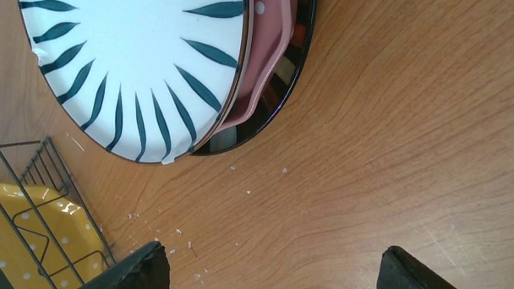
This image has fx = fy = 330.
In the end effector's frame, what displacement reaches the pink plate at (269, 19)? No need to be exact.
It needs 3 millimetres left, 52 millimetres up and 104 millimetres forward.
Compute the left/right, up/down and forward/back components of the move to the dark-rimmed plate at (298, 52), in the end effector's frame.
The fingertips will meet the dark-rimmed plate at (298, 52) after a gripper-frame move of 12 millimetres right, 34 millimetres up and 109 millimetres forward.
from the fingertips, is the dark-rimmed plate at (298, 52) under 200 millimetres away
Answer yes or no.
Yes
